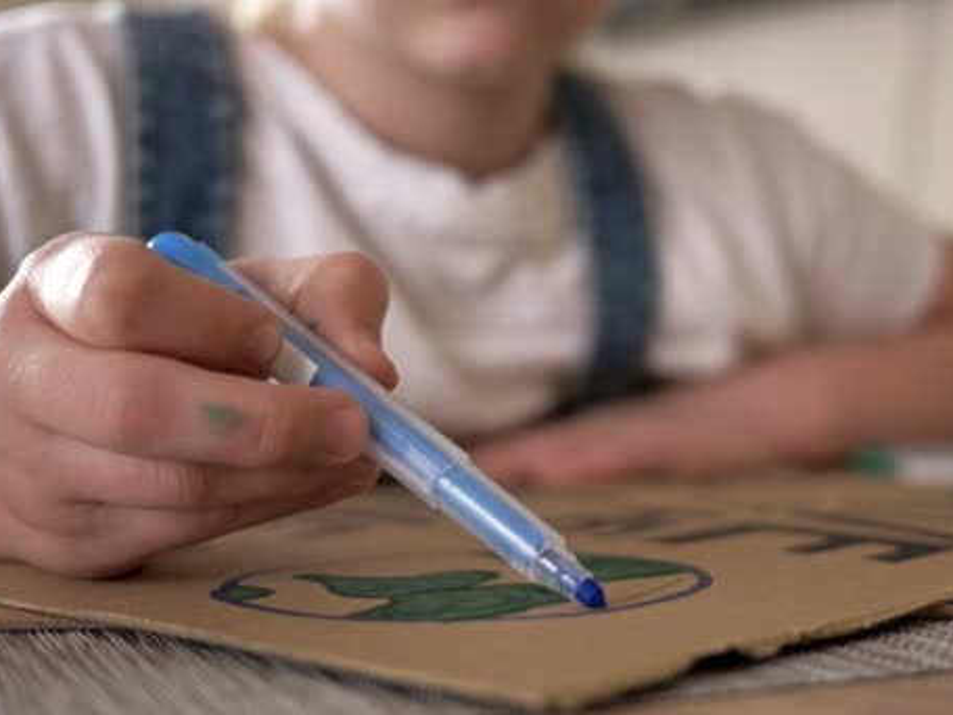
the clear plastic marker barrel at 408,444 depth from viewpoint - 0.433 m
